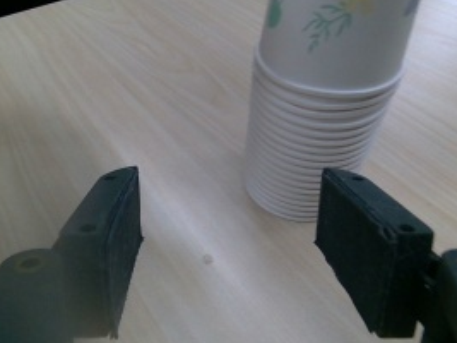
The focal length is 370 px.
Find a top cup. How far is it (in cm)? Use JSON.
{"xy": [341, 11], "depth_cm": 14.0}
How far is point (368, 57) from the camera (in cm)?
15.2
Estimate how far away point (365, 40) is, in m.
0.147
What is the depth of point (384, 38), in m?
0.148
